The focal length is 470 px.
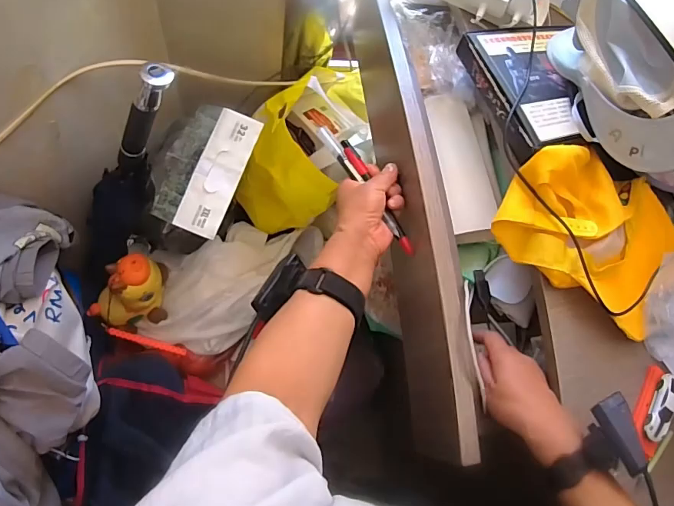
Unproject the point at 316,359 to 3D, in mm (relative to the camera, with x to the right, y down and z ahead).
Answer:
(-16, 84, 367)

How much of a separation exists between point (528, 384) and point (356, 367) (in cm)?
59.9

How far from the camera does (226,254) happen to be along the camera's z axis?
801 mm

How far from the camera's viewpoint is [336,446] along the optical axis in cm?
99.0

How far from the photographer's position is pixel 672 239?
429 millimetres

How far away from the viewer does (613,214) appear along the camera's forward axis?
43.0cm

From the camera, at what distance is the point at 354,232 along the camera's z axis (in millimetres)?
450

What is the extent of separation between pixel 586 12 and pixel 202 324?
0.781m

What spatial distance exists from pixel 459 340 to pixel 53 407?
39.5cm

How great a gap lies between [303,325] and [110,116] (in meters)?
0.451

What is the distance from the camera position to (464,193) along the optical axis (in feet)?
1.647

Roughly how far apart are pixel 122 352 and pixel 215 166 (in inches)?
15.54

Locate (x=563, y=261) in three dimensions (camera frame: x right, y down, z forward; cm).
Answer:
(21.3, 0.8, 40.8)

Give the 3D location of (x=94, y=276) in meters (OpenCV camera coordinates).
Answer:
(-0.428, 0.043, 0.758)

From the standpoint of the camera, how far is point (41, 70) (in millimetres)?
438

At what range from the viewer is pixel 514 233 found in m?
0.429

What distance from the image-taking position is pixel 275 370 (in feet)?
1.158
